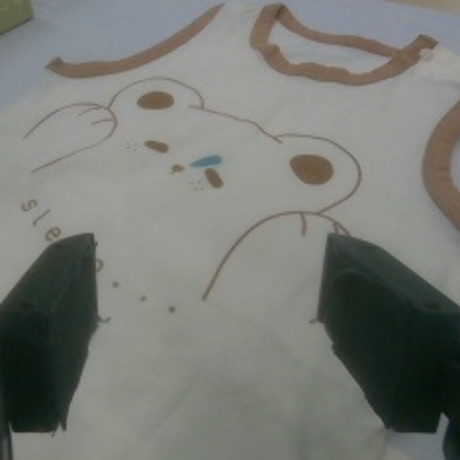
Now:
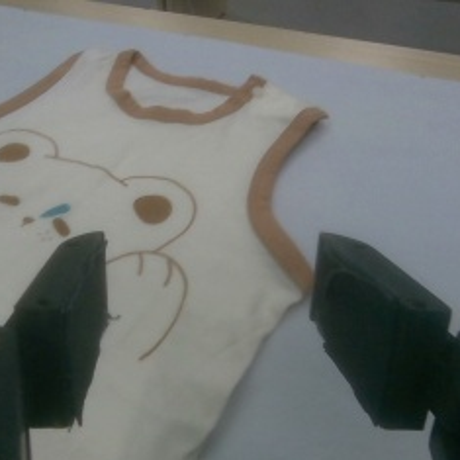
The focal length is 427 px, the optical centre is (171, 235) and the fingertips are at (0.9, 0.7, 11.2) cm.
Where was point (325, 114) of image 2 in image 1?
out of view
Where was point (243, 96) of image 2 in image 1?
[409, 58]
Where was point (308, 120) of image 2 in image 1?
out of view
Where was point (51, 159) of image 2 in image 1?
[197, 110]
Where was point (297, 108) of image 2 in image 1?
out of view
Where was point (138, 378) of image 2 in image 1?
[310, 342]
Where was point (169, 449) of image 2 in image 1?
[356, 420]
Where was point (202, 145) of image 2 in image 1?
[364, 107]
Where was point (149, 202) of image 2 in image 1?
[307, 162]
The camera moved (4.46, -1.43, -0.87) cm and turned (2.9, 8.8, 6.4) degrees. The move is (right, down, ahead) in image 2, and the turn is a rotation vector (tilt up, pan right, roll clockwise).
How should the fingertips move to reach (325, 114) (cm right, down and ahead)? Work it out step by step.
Match in image 1: out of view, so can't triangulate
Depth by eye: about 27.8 cm
Right of the camera = (x - centre x) * depth / focal length = (325 - 171) * 27.8 / 427 = 10.0 cm
Down from the camera = (y - centre y) * depth / focal length = (114 - 235) * 27.8 / 427 = -7.9 cm
From the fingertips = (right, down, depth) - fingertips = (10.0, -7.9, 27.8) - (0.9, 0.7, 11.2) = (9.1, -8.6, 16.6) cm
Is that point where the fingertips would close? no
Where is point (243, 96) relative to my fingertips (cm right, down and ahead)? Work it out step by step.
Match in image 1: (409, 58)
Lens distortion: small
Without the rotation = (409, 58) rotated by (-2.9, -8.8, -6.4) degrees = (308, 74)
Shift in x = 308 - 243 = 65 px
Pixels from centre = 308 - 171 = 137 px
Depth = (focal length * move right - pixels from centre * move ahead) / shift = (427 * 4.46 - 137 * (-0.87)) / 65 = (1904.42 - (-119.19)) / 65 = 2023.61 / 65 = 31.1 cm
Right of the camera = (x - centre x) * depth / focal length = (243 - 171) * 31.1 / 427 = 5.2 cm
Down from the camera = (y - centre y) * depth / focal length = (96 - 235) * 31.1 / 427 = -10.1 cm
From the fingertips = (right, down, depth) - fingertips = (5.2, -10.1, 31.1) - (0.9, 0.7, 11.2) = (4.3, -10.8, 19.9) cm
Is that point where the fingertips would close? no
